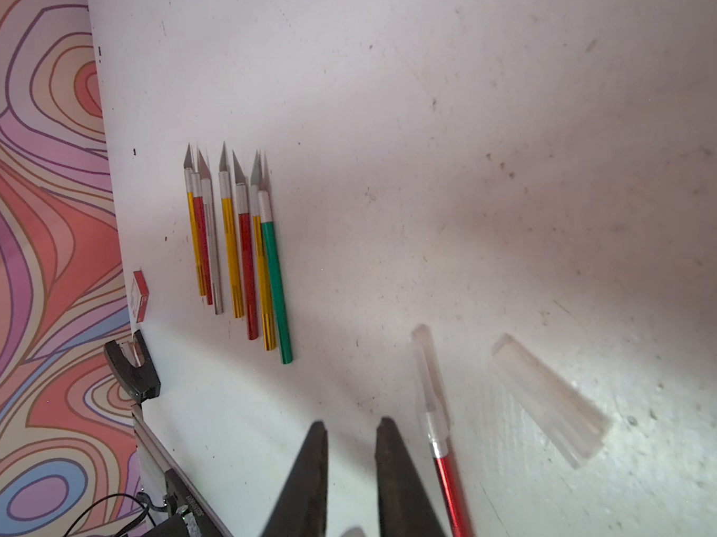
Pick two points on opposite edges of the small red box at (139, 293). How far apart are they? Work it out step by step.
Real span ≈ 7.2 cm
Edges: (138, 323), (141, 271)
Span in the image = √((141 - 138)² + (323 - 271)²) = 52 px
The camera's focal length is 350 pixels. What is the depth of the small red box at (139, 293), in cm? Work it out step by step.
Depth = focal length · real span / span in the image = 350 · 7.2 / 52 = 48.5 cm
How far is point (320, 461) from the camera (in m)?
0.076
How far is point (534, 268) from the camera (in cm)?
13.2
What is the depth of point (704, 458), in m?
0.104
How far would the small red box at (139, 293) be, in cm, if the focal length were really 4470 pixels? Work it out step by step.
Depth = focal length · real span / span in the image = 4470 · 7.2 / 52 = 618.9 cm
